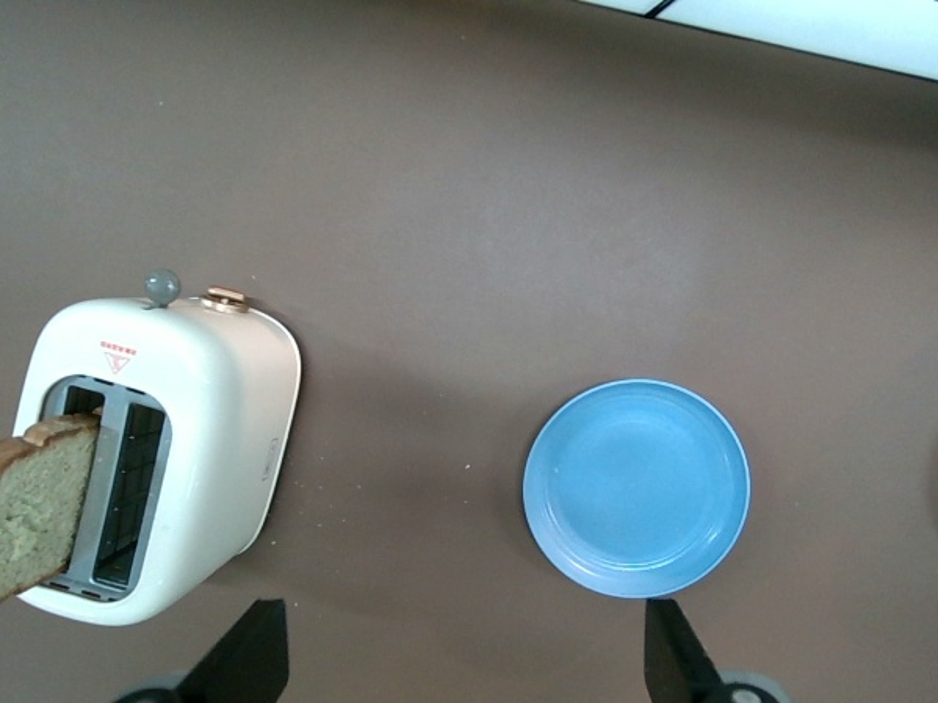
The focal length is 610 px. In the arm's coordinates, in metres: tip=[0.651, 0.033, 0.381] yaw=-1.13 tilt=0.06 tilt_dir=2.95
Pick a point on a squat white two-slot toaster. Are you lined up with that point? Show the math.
Squat white two-slot toaster: at (157, 454)
Going straight down, the gripper lands at: (510, 392)
Offset right in the picture ≈ -0.242 m
Offset up in the picture ≈ -0.020 m
Picture right, in the arm's axes = (cos(yaw), sin(yaw)) = (cos(-1.13), sin(-1.13)) = (0.427, -0.904)
Picture up, in the arm's axes = (-sin(yaw), cos(yaw)) = (0.904, 0.427)
Move = offset right × picture right + offset up × picture up = -0.242 × (0.427, -0.904) + (-0.020) × (0.904, 0.427) = (-0.121, 0.210) m
Goal = tip + move = (0.651, 0.033) + (-0.121, 0.210) = (0.530, 0.243) m
Length of the move = √((-0.121)² + 0.210²) = 0.242 m
Lined up (within 0.02 m)? 0.242 ≥ 0.02, so no
